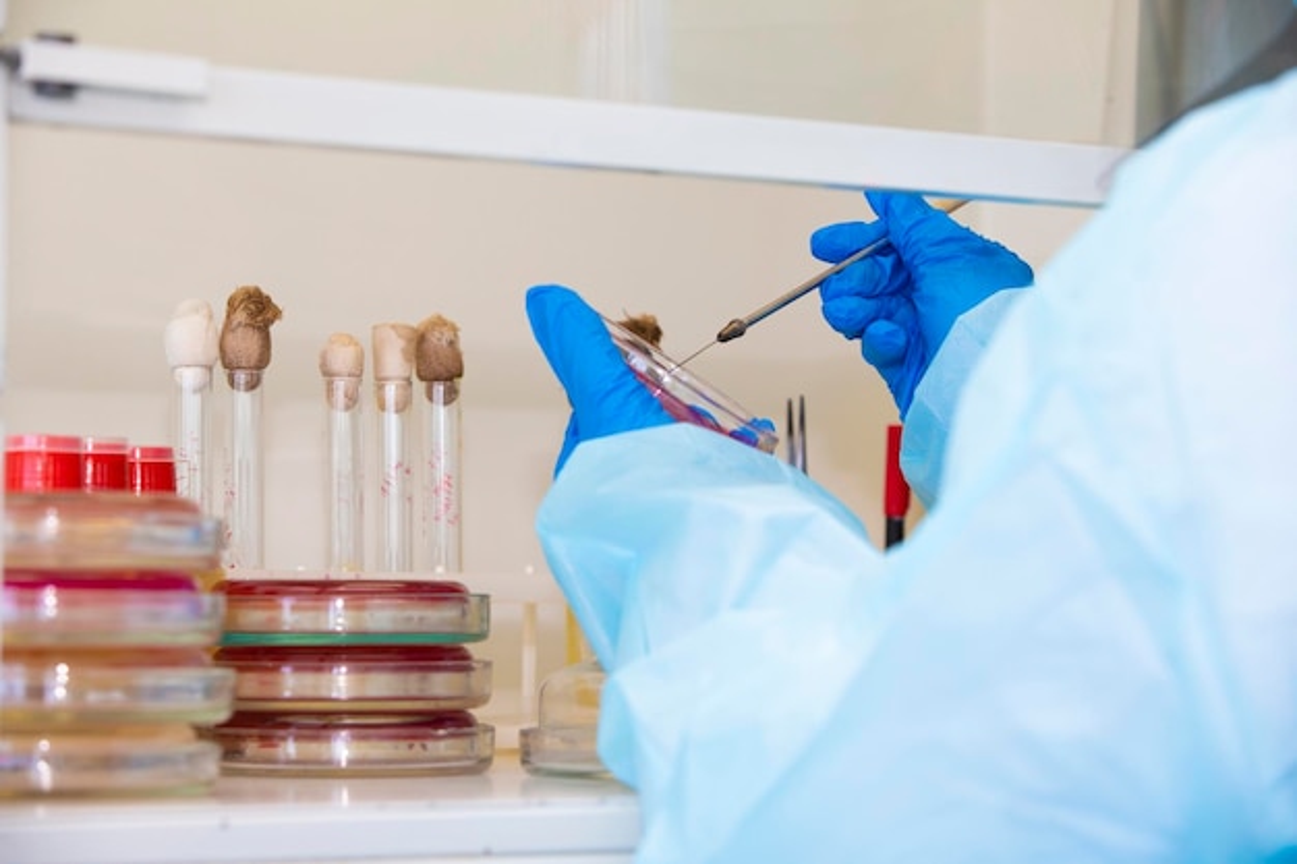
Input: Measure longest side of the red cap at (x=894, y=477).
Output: 49 mm
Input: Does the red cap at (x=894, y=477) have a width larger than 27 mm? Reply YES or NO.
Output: NO
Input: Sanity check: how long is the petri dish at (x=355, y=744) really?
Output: 105 mm
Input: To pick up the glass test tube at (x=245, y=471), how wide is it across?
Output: 15 mm
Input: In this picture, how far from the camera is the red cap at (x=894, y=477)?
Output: 1340 mm
